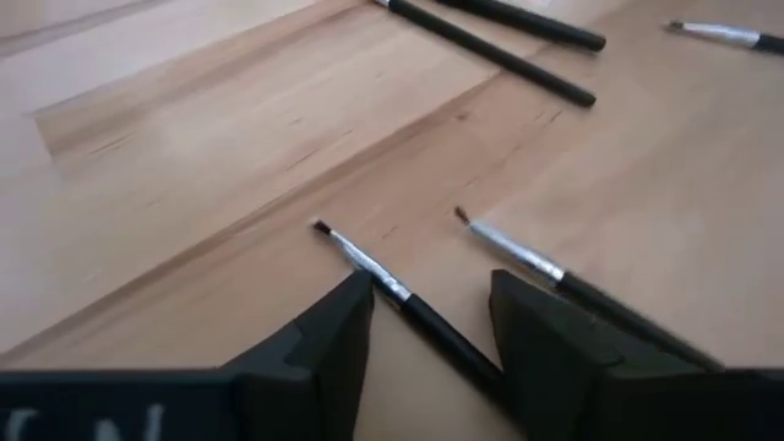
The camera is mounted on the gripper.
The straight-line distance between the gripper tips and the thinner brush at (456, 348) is 0.7 in.
